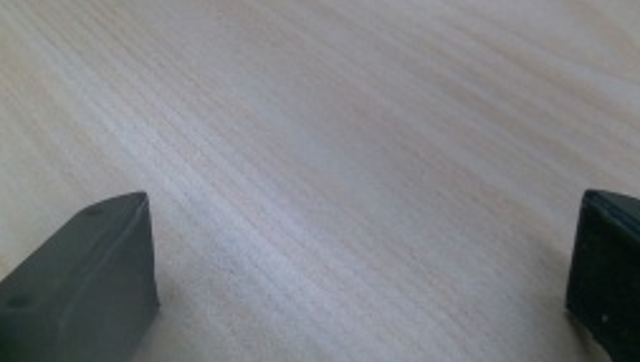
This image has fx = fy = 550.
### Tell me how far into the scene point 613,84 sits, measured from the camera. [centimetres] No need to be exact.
13

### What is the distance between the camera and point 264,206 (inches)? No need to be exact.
4

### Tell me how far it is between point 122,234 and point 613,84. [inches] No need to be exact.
4

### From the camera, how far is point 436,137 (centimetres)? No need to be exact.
12

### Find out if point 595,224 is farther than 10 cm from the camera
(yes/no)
No

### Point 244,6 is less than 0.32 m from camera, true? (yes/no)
Yes

